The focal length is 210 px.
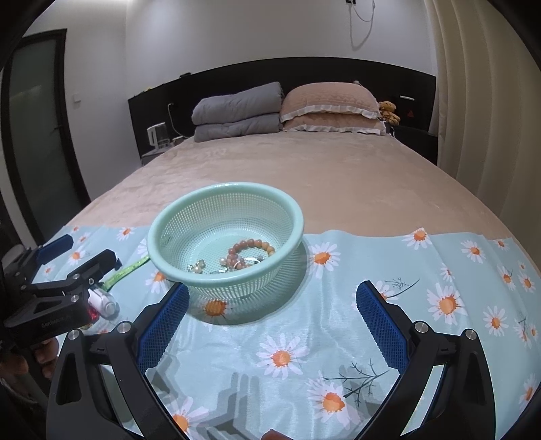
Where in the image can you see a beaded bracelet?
[252, 253]

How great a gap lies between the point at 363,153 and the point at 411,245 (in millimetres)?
559

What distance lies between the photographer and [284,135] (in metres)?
1.107

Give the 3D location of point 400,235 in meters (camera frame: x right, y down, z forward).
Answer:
(0.225, 0.018, 0.309)

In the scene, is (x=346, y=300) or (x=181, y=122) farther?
(x=181, y=122)

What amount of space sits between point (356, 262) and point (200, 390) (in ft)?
0.826

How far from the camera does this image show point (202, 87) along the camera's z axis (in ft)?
4.820

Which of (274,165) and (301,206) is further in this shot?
(274,165)

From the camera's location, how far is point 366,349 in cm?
17.5

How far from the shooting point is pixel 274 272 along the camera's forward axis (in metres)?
0.242

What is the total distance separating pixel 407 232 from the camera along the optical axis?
31.3 cm

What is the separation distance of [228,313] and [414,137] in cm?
166.0

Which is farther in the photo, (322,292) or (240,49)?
(240,49)

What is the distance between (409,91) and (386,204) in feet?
5.233

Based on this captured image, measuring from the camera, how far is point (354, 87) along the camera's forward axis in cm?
109.4

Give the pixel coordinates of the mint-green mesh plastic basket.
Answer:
[290,206]

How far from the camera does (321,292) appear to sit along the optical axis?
9.57 inches

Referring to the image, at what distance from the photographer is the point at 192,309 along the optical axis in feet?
0.783

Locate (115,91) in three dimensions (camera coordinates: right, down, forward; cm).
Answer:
(-161.2, -138.9, 137.0)
